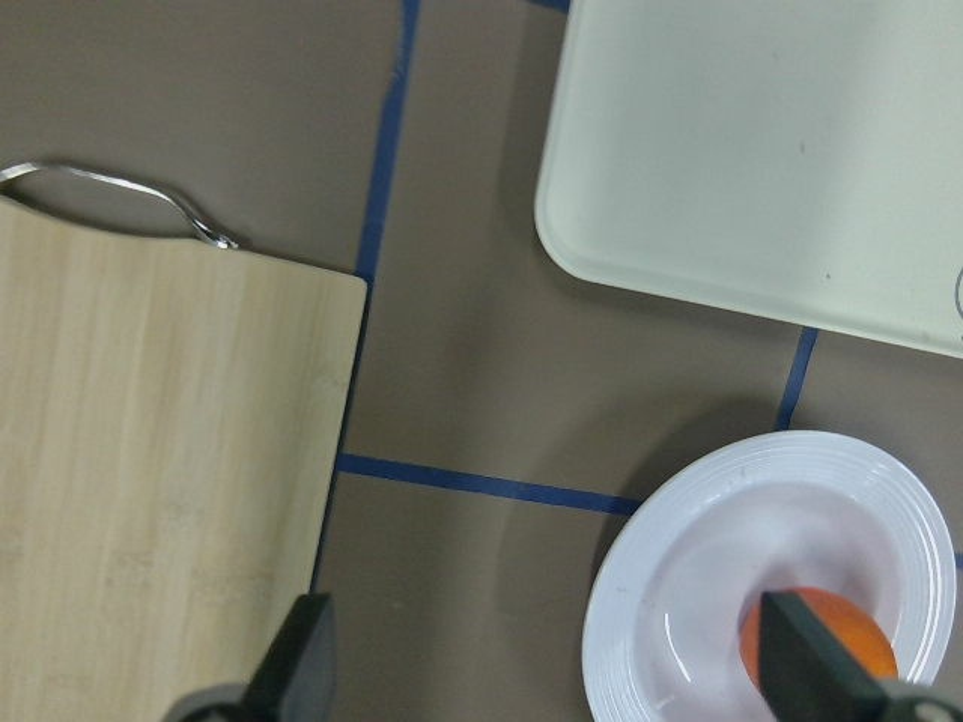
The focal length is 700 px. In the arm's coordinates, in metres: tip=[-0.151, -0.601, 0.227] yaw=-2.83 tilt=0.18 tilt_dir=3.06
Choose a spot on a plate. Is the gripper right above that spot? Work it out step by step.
Plate: at (780, 510)
Spot straight below the gripper: (441, 401)
Offset right in the image ≈ 0.196 m
Offset up in the image ≈ -0.071 m
Image right, in the arm's axes = (cos(yaw), sin(yaw)) = (cos(-2.83), sin(-2.83)) = (-0.952, -0.307)
Image up, in the arm's axes = (-sin(yaw), cos(yaw)) = (0.307, -0.952)
Move = offset right · image right + offset up · image up = 0.196 · (-0.952, -0.307) + (-0.071) · (0.307, -0.952) = (-0.208, 0.007) m
Goal = tip + move = (-0.151, -0.601) + (-0.208, 0.007) = (-0.359, -0.594) m
Distance to move = √((-0.208)² + 0.007²) = 0.208 m
Lined up (within 0.02 m)? 0.208 ≥ 0.02, so no
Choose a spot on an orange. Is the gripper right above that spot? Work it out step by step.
Orange: at (853, 627)
Spot straight below the gripper: (441, 401)
Offset right in the image ≈ 0.234 m
Offset up in the image ≈ -0.138 m
Image right, in the arm's axes = (cos(yaw), sin(yaw)) = (cos(-2.83), sin(-2.83)) = (-0.952, -0.307)
Image up, in the arm's axes = (-sin(yaw), cos(yaw)) = (0.307, -0.952)
Move = offset right · image right + offset up · image up = 0.234 · (-0.952, -0.307) + (-0.138) · (0.307, -0.952) = (-0.265, 0.060) m
Goal = tip + move = (-0.151, -0.601) + (-0.265, 0.060) = (-0.416, -0.541) m
Distance to move = √((-0.265)² + 0.060²) = 0.272 m
Lined up (within 0.02 m)? 0.272 ≥ 0.02, so no
